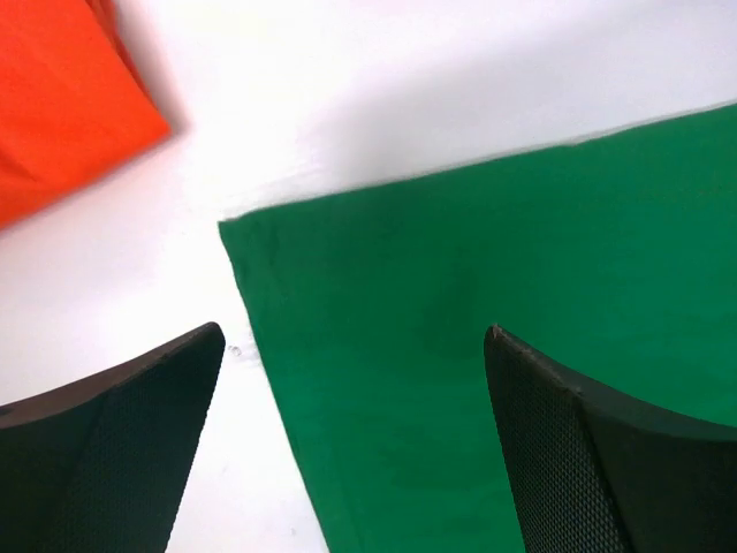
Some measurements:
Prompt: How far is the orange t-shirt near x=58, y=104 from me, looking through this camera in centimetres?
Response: 19.7 cm

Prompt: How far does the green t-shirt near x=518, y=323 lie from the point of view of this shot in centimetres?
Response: 24.2 cm

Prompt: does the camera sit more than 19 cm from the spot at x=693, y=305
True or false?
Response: True

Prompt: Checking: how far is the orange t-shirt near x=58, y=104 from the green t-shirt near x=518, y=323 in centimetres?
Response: 24.4 cm

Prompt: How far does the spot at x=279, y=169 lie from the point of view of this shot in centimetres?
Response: 22.8 cm

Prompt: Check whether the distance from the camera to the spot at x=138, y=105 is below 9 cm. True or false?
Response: False

